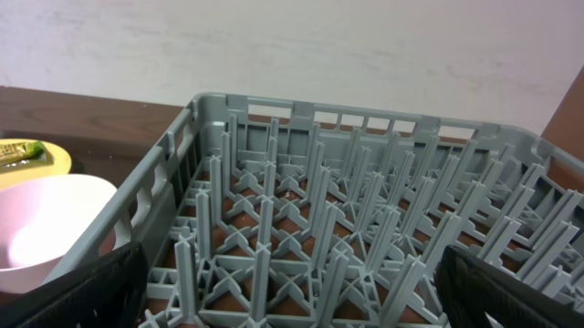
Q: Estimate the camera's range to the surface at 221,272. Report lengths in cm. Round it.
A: 26
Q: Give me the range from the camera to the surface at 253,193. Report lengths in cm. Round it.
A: 39
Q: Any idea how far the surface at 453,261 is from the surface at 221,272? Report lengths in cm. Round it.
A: 22
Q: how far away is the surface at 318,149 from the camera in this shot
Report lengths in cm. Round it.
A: 34
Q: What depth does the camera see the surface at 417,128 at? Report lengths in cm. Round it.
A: 44
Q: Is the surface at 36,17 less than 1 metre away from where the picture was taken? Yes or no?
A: Yes.
